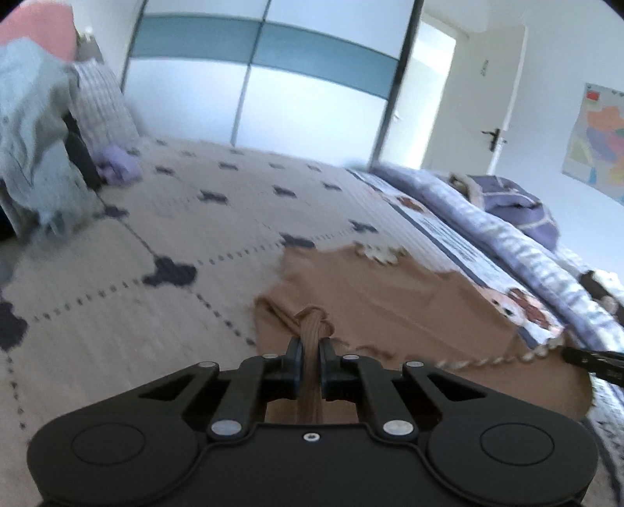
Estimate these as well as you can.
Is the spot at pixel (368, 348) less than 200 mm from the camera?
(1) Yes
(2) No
(2)
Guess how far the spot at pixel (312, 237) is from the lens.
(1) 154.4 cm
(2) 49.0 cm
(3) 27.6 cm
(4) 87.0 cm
(2)
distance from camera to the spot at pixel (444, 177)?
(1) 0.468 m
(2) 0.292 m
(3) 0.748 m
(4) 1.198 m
(4)
